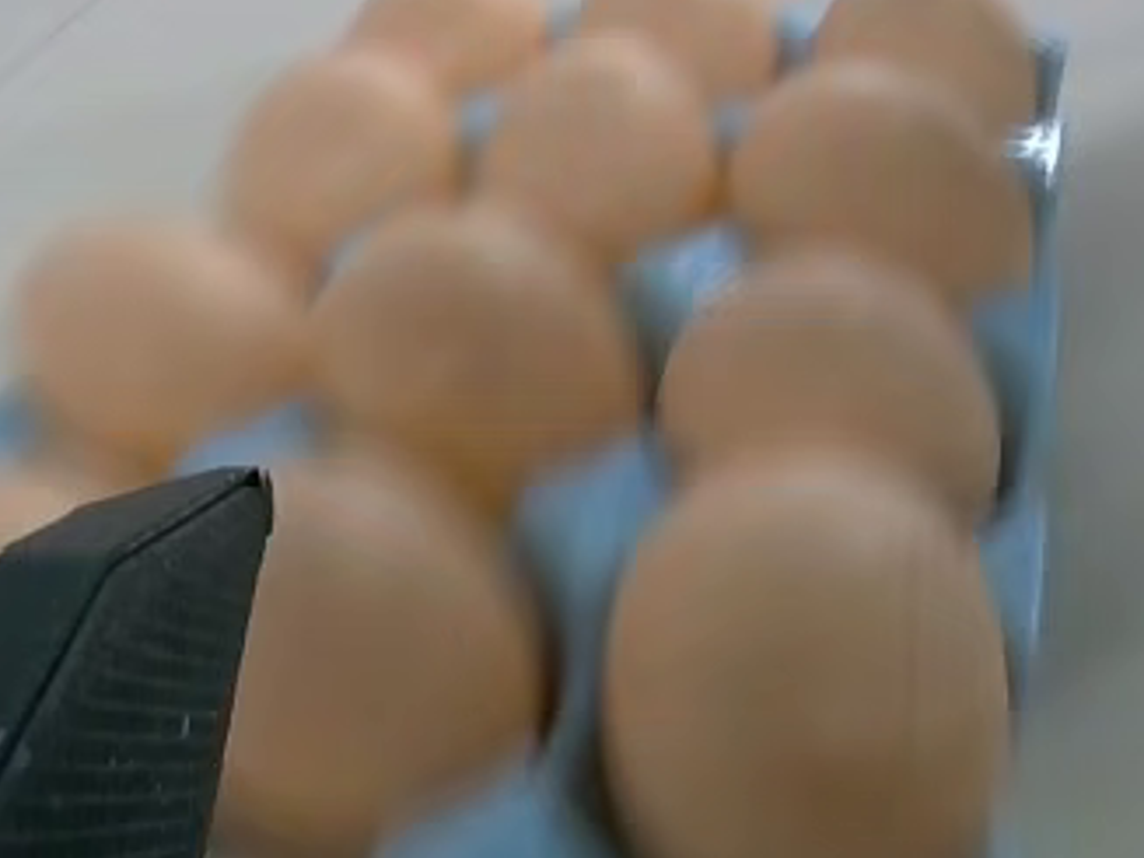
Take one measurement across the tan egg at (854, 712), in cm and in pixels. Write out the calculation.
True size: about 3.9 cm
Edge pixels: (603, 712), (1009, 712)
Apparent size = 1009 - 603 = 406 px
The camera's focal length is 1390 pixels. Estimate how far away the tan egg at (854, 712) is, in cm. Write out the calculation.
Distance = focal length * true size / apparent size = 1390 * 3.9 / 406 = 13.4 cm
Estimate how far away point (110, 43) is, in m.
0.388
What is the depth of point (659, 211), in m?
0.200
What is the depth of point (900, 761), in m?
0.123
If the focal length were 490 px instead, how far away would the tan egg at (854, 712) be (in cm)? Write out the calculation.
Distance = focal length * true size / apparent size = 490 * 3.9 / 406 = 4.7 cm
